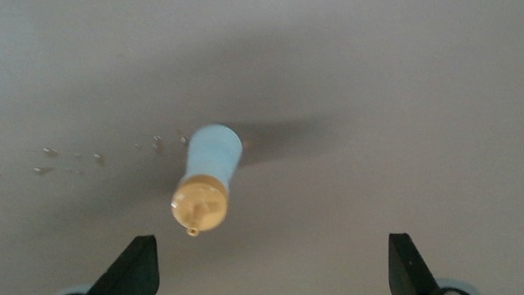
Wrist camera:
Relative to my fingers, the bottle at x=200, y=201 is on my left.
The bottle at x=200, y=201 lies ahead of the gripper tips, along the gripper axis, by 22 cm.
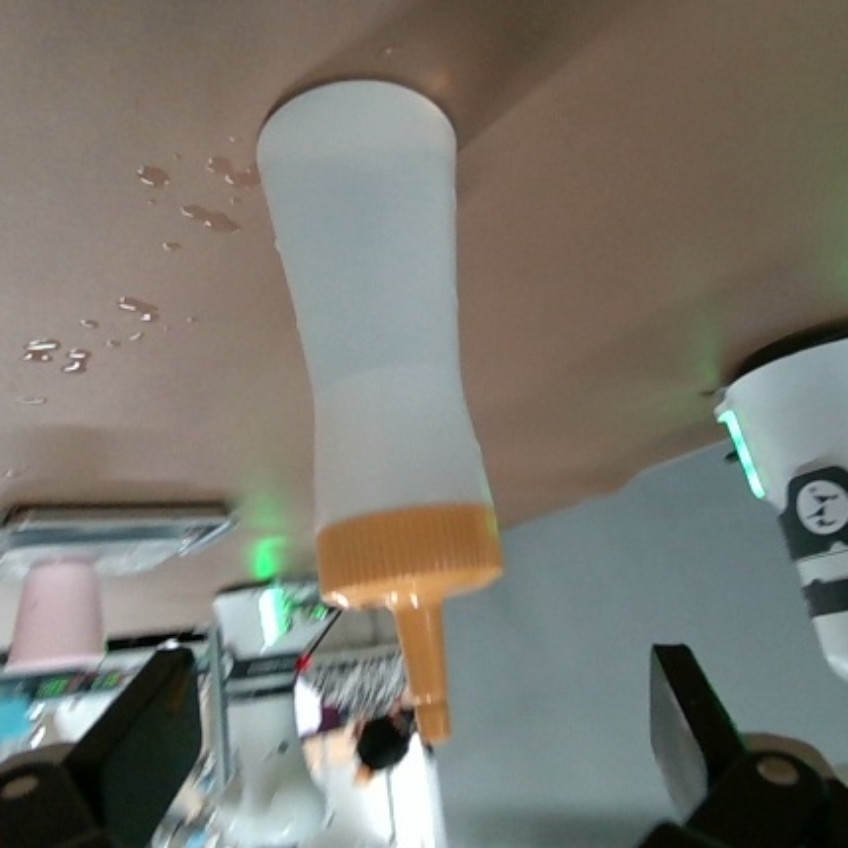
The orange cap at x=400, y=560 lies ahead of the gripper tips, along the gripper axis, by 4 cm.
